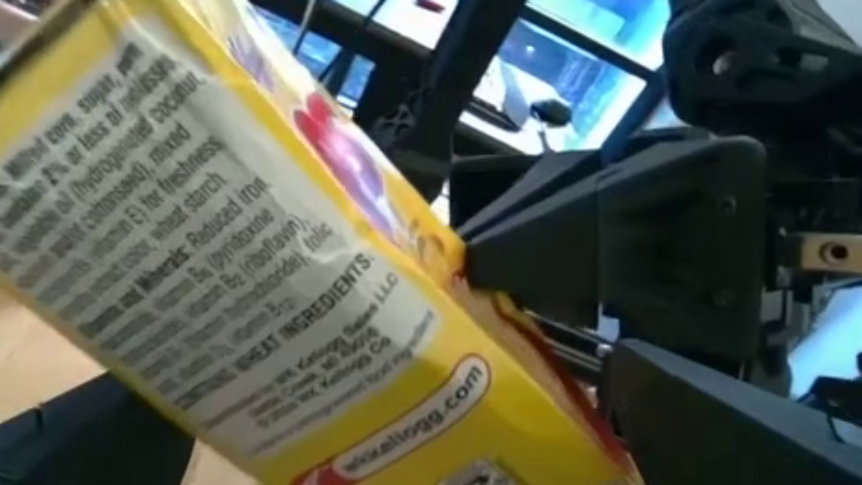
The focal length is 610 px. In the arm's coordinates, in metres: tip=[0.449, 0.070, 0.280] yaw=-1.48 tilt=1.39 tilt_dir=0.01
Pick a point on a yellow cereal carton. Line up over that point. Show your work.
Yellow cereal carton: pixel (148, 178)
Going straight down, the gripper lands: below the picture
Error right in the picture ≈ -0.048 m
Error up in the picture ≈ -0.021 m (as if seen from straight overhead; perspective puts the point's pixel above the landing spot)
Picture right, in the arm's axes = (cos(yaw), sin(yaw)) = (cos(-1.48), sin(-1.48)) = (0.091, -0.996)
Picture up, in the arm's axes = (-sin(yaw), cos(yaw)) = (0.996, 0.091)
Move = error right × picture right + error up × picture up = -0.048 × (0.091, -0.996) + (-0.021) × (0.996, 0.091) = (-0.025, 0.046) m
New position = tip + move = (0.449, 0.070) + (-0.025, 0.046) = (0.424, 0.116) m
Distance to move = √((-0.025)² + 0.046²) = 0.052 m
Lined up before moving (within 0.02 m)? 0.052 ≥ 0.02, so no
